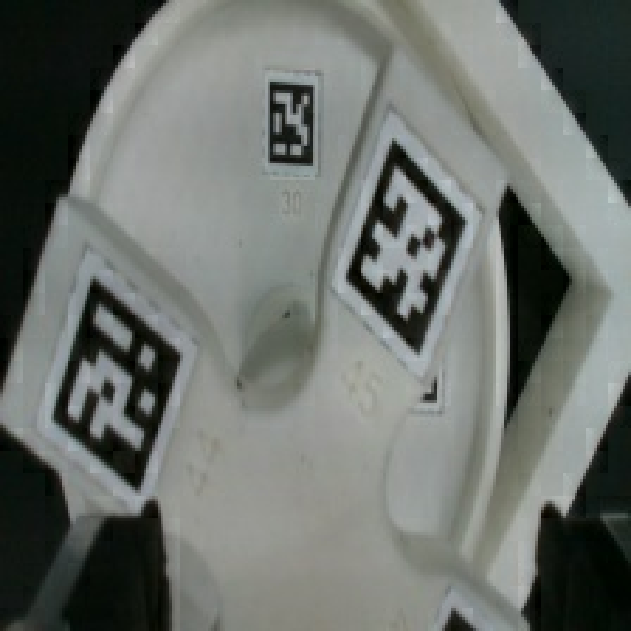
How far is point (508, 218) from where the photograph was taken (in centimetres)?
21.7

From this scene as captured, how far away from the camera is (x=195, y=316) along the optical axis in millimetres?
97

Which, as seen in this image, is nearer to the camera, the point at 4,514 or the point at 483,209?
the point at 483,209

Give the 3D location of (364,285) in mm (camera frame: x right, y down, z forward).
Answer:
(10, -3, 97)

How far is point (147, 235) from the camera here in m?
0.200

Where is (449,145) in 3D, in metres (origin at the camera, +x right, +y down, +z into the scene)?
(0.028, -0.020, 0.096)

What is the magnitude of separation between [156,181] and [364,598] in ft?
0.473

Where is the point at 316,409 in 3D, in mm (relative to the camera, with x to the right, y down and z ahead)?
(-1, 12, 99)

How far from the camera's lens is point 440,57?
0.620 ft

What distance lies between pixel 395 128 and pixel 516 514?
0.150 meters

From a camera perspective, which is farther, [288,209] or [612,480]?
[612,480]

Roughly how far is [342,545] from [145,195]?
0.140m

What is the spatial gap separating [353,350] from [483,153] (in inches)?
1.45

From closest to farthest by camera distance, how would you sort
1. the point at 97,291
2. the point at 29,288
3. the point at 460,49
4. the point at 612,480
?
1. the point at 97,291
2. the point at 460,49
3. the point at 29,288
4. the point at 612,480

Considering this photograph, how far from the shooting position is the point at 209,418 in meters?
0.096

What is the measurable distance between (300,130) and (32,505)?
0.522ft

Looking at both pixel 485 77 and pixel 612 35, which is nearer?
pixel 485 77

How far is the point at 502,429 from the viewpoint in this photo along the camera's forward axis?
0.228 meters

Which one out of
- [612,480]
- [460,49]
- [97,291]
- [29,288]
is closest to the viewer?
[97,291]

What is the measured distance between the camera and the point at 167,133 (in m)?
0.197

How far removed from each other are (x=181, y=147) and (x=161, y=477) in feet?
0.401

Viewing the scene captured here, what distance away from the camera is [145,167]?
19.8cm

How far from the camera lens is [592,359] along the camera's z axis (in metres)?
0.199
